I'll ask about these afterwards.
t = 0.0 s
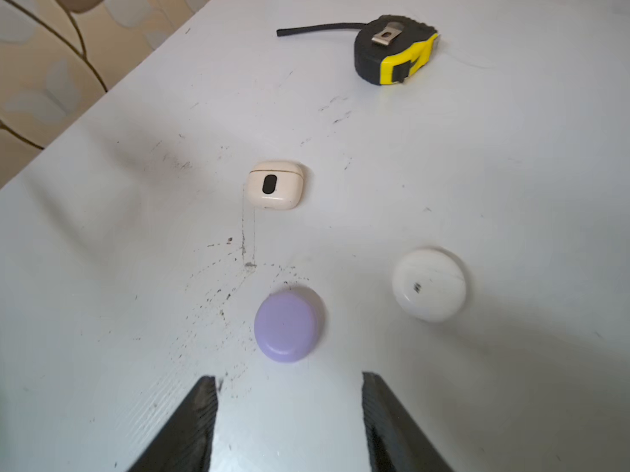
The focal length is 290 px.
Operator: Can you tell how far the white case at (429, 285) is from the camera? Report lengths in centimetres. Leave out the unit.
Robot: 22.1
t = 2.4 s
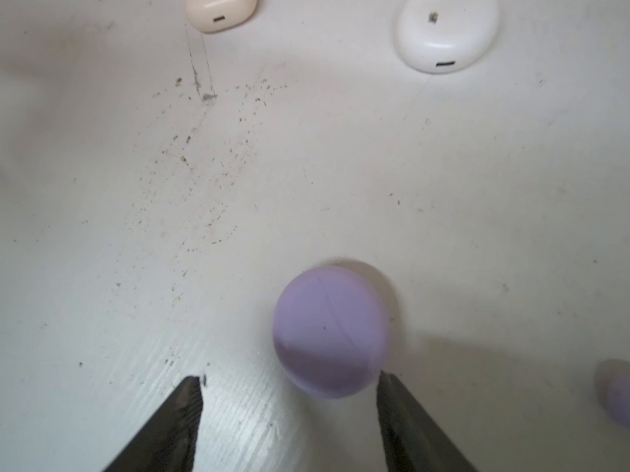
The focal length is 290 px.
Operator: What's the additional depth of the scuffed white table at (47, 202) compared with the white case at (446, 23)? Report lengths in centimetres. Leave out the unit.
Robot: 3.3
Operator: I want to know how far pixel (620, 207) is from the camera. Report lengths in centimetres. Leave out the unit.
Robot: 13.2
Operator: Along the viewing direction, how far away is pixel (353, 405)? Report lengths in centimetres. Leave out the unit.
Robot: 12.6
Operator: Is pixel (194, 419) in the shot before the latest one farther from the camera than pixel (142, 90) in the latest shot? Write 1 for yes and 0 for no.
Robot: 0
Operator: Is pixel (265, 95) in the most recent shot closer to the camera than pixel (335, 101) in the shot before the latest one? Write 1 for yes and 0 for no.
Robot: 1
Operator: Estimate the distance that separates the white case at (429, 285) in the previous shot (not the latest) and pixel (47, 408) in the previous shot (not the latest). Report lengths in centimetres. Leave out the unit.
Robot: 32.2
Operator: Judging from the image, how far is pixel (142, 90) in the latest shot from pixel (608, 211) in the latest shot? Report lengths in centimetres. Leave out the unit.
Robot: 27.7
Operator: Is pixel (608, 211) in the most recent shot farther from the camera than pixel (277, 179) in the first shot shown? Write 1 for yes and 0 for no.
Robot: 0
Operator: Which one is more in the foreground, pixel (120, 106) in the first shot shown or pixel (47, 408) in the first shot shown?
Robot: pixel (47, 408) in the first shot shown
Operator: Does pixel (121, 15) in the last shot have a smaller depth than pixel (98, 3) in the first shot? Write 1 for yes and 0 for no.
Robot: 1
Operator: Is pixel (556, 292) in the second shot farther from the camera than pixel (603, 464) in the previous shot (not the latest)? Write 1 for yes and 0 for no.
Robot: 0
